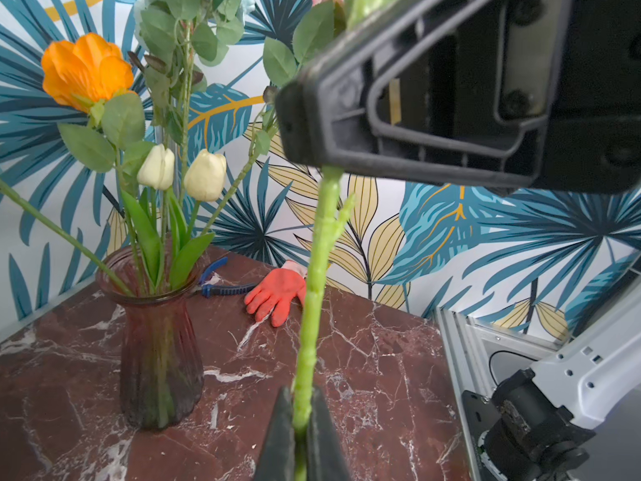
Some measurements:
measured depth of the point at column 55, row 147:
43.7 centimeters.
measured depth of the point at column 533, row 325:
69.4 centimeters.
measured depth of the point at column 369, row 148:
6.2 centimeters.
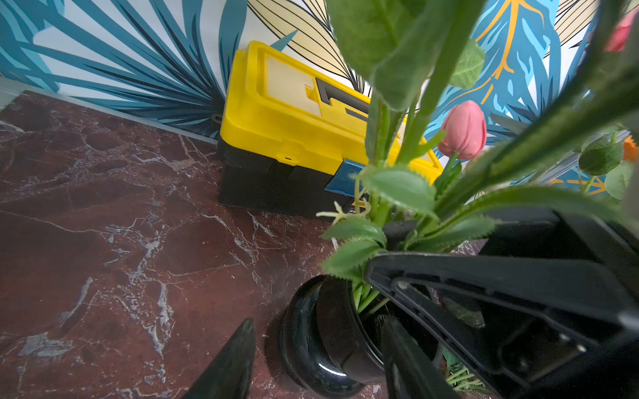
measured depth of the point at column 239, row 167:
26.7 centimeters.
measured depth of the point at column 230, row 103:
24.3 centimeters.
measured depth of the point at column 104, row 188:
28.3 centimeters.
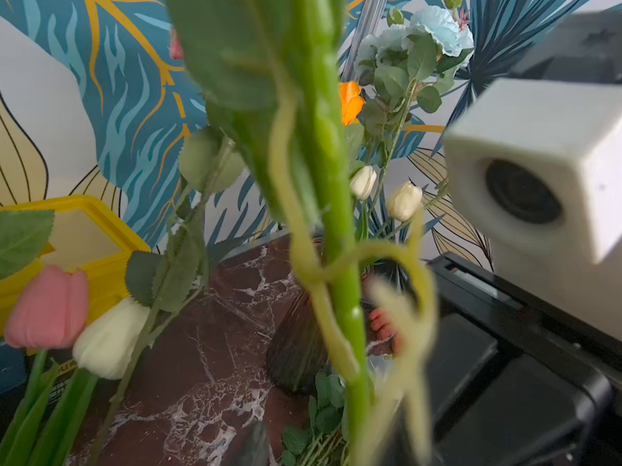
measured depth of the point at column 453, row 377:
10.7 centimeters.
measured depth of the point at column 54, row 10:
38.1 centimeters.
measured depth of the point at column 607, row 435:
10.1 centimeters.
